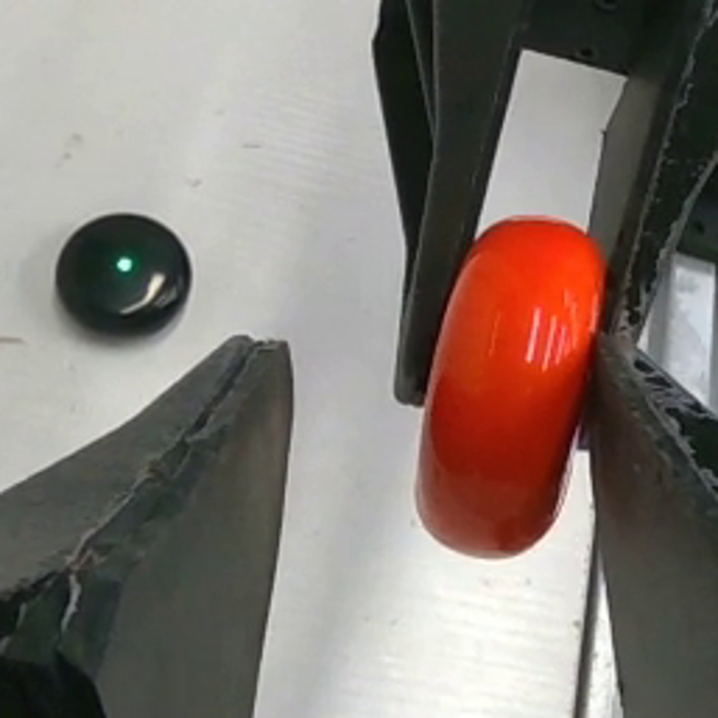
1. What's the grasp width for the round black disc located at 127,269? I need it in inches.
1.9
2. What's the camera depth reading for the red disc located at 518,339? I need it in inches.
5.6
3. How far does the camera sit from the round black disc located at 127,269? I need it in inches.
15.8
